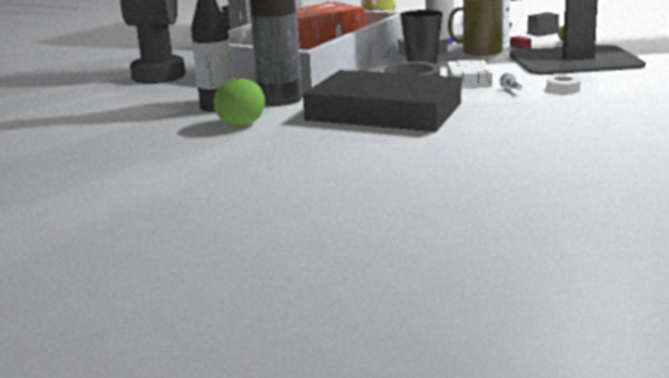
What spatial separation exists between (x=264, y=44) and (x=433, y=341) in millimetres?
707

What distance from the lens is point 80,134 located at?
1.165 metres

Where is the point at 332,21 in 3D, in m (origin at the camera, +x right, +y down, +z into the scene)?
(-0.005, -0.331, 1.472)

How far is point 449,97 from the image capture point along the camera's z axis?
1136 millimetres

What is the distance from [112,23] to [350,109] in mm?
1144

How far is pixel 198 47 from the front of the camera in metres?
1.199

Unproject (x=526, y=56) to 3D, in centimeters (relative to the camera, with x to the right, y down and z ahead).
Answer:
(37.0, -25.5, 143.0)

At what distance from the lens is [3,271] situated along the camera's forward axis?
778 millimetres

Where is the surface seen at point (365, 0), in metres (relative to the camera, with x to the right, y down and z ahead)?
(0.067, -0.410, 1.613)

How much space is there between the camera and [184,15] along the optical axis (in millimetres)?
2080

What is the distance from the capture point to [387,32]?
4.951 ft

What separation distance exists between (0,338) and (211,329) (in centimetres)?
18.2

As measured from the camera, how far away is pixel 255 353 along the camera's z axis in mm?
629

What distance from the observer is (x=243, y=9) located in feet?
5.204

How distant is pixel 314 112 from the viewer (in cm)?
115.7
